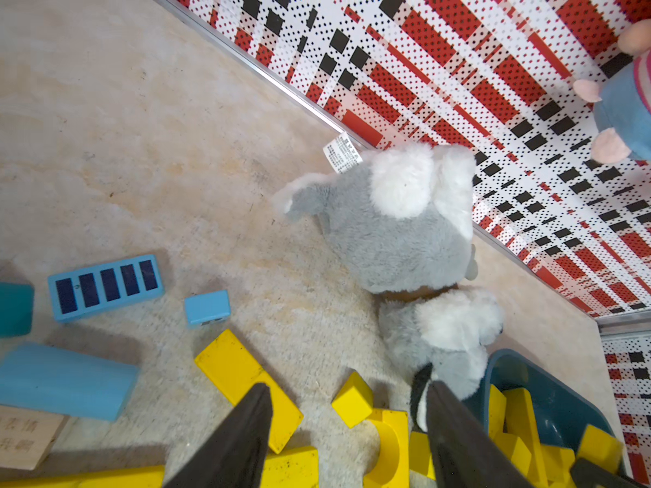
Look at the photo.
If someone pokes the left side of the blue block at (46, 378) from the camera's perspective, does it slide closer or farther with respect to the grey-and-white plush toy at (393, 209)?
closer
If the gripper were directly over the blue block at (46, 378) but should be over the grey-and-white plush toy, which way should it shift to correct the error, left or right?
right
Advising a photographer using on-camera flash on two matching objects: which risks being underexposed, the blue block at (46, 378) or the yellow brick at (352, 404)?
the yellow brick
